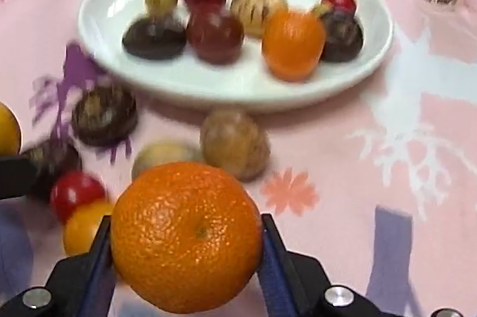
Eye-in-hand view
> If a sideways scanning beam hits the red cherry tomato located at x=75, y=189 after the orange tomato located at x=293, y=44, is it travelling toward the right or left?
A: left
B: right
A
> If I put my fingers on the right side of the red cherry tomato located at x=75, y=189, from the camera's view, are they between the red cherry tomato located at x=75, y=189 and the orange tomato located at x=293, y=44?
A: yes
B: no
A
